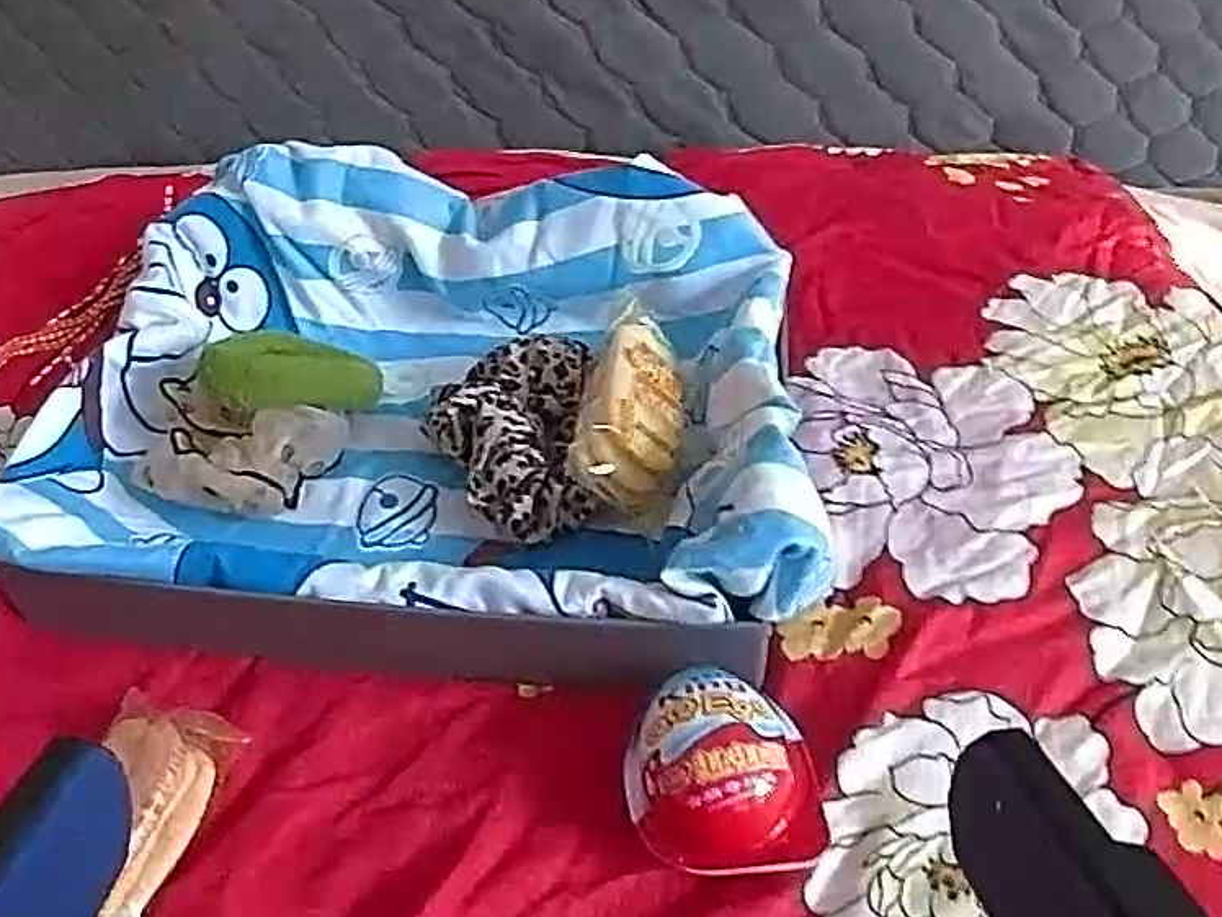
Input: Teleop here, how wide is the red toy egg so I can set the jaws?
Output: 5.3 cm
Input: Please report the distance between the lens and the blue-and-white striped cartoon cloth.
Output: 47.6 cm
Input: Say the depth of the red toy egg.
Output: 25.6 cm
